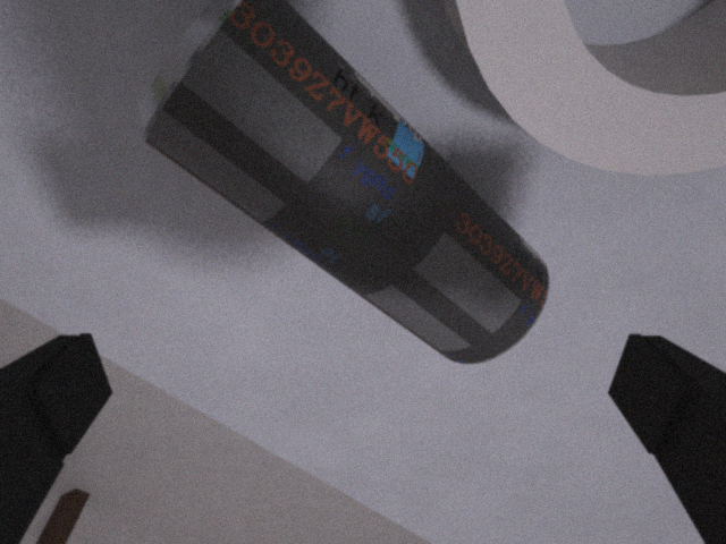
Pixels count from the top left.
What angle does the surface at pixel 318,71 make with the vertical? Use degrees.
around 28°
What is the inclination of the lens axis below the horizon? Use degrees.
around 50°
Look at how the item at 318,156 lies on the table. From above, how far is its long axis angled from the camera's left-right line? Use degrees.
around 44°
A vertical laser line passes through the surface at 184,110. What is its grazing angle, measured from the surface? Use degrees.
around 90°
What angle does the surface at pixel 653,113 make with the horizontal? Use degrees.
around 0°
